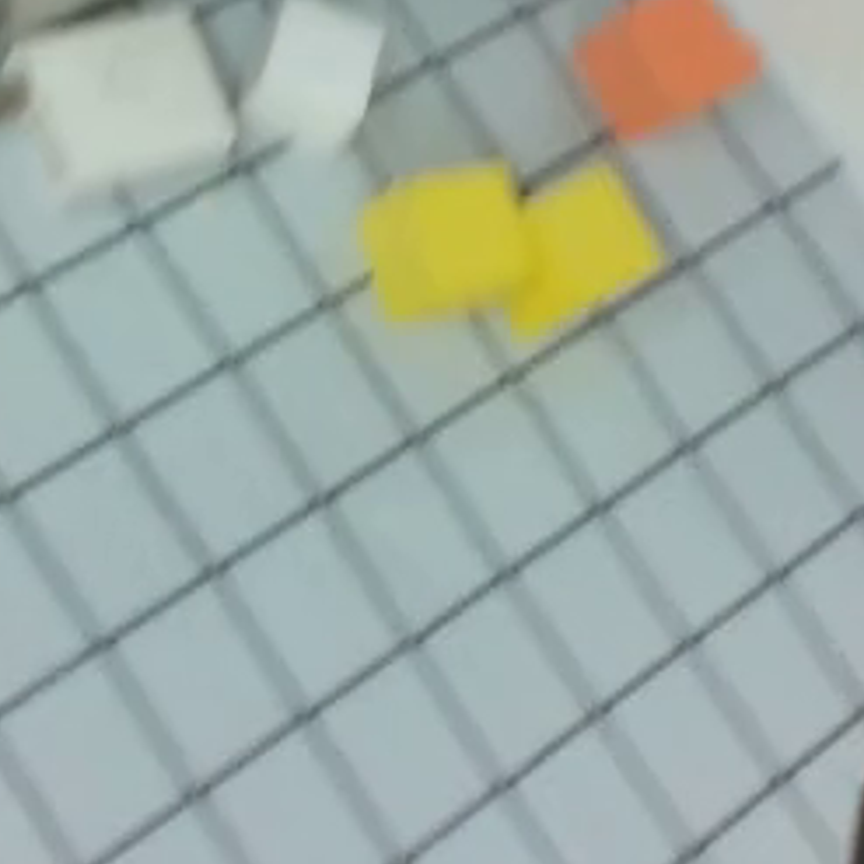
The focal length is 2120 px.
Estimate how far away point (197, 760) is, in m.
0.593
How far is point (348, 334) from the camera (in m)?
0.645
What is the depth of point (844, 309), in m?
0.709
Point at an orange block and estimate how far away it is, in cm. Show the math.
Pixel: (669, 54)
Edges: (599, 104), (727, 18)
Apparent size = sqrt((727 - 599)^2 + (104 - 18)^2) = 154 px
Physical size: about 4.8 cm
Depth = focal length * physical size / apparent size = 2120 * 4.8 / 154 = 66.1 cm
